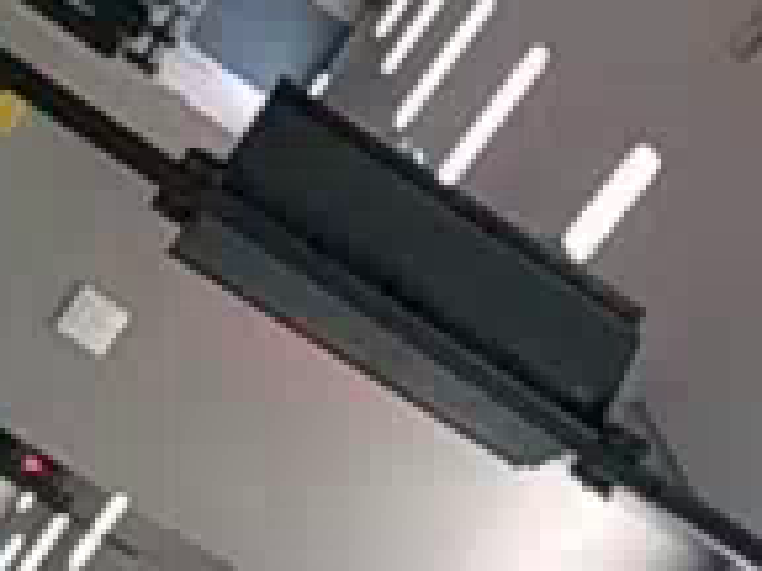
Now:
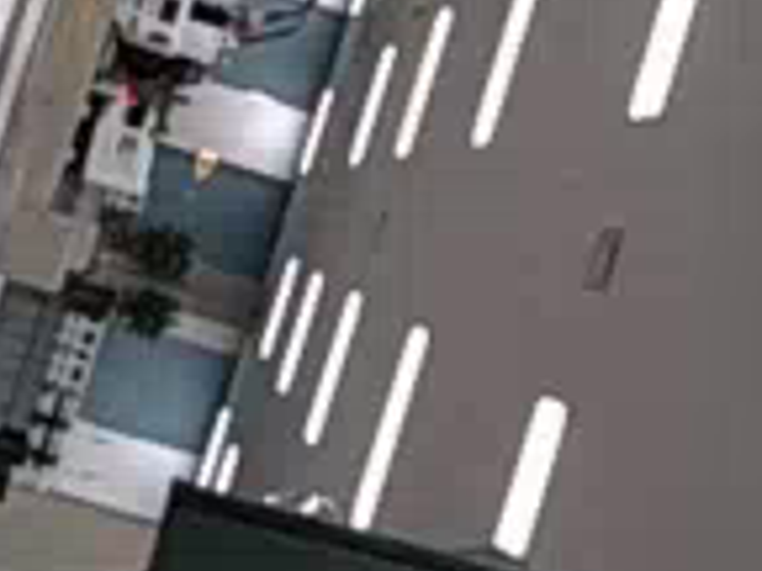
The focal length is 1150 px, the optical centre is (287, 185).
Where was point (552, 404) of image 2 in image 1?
[648, 153]
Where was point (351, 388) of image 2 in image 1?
[454, 87]
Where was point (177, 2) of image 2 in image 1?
out of view
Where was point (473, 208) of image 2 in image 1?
out of view
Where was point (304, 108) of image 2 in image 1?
out of view
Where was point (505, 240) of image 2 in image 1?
out of view
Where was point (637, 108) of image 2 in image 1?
out of view
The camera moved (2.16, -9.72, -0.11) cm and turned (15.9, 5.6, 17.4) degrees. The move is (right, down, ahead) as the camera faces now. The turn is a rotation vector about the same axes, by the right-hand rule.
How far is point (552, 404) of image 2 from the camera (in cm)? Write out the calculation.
Match in image 1: (648, 153)
Lens distortion: small
Without the rotation = (648, 153) rotated by (-15.9, -5.6, -17.4) degrees = (557, 379)
Disparity in y = 379 - 404 = -25 px
Pixels from centre = 379 - 185 = 194 px
Depth = (focal length * move down - pixels from centre * move ahead) / disparity = (1150 * (-9.72) - 194 * (-0.11)) / (-25) = (-11178 - (-21.34)) / (-25) = -11156.66 / (-25) = 446.3 cm
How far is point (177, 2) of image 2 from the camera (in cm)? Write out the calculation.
Match in image 1: out of view, so can't triangulate
Depth ≈ 911.7 cm
